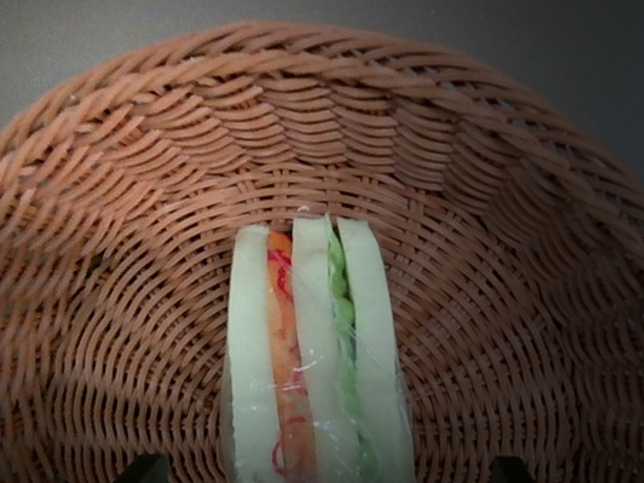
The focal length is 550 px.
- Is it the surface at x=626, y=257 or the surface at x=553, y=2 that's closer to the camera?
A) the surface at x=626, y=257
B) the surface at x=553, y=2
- A) the surface at x=626, y=257
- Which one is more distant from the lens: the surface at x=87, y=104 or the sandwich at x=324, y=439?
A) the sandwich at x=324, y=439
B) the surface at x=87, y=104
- B) the surface at x=87, y=104
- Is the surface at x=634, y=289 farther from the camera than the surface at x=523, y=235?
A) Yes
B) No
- B) No
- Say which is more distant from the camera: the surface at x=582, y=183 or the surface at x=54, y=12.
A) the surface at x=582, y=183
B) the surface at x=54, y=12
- B) the surface at x=54, y=12
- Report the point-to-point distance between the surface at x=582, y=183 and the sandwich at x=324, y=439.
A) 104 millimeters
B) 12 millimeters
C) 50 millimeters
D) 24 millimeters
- A) 104 millimeters
